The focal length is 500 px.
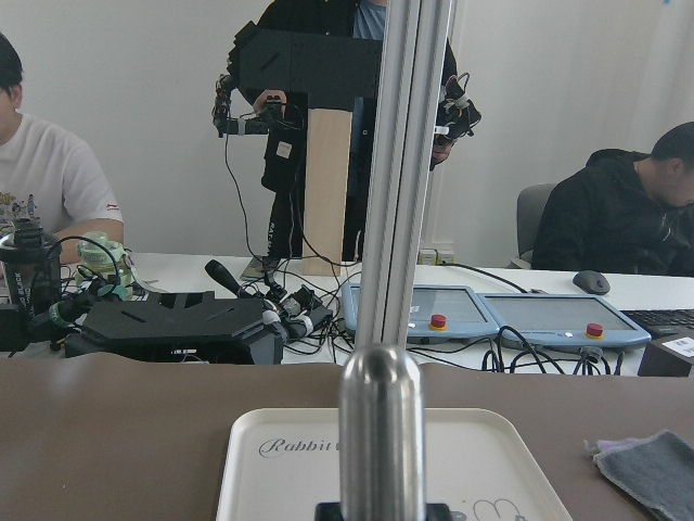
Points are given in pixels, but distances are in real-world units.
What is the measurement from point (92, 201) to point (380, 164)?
40.42 inches

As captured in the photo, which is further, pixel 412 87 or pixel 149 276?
pixel 149 276

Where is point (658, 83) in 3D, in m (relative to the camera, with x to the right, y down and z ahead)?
(1.412, -0.818, 2.277)

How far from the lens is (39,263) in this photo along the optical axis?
81.6cm

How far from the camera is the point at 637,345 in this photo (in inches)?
38.32

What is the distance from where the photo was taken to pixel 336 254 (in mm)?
1234

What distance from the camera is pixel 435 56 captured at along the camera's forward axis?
512mm

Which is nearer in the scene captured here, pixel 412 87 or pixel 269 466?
pixel 269 466

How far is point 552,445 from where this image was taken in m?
0.550

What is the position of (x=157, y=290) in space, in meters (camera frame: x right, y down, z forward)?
(-0.387, 0.055, 1.029)

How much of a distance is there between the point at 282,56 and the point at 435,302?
60.6 cm

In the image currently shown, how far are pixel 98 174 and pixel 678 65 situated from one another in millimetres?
2394

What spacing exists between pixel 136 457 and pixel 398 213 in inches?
14.46

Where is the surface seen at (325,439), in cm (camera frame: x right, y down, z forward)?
(-2.3, 18.4, 52.9)

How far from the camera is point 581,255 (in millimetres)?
1607

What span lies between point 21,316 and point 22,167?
63.0cm

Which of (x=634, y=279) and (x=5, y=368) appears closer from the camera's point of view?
(x=5, y=368)

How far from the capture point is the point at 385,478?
11.6 centimetres

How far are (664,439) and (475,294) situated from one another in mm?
570

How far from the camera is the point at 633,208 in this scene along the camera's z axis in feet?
5.120

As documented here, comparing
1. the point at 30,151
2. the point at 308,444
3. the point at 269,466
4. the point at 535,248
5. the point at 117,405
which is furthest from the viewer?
the point at 535,248

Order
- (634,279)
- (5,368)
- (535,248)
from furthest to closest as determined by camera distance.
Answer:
(535,248) → (634,279) → (5,368)

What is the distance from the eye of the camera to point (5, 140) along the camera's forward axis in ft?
4.084
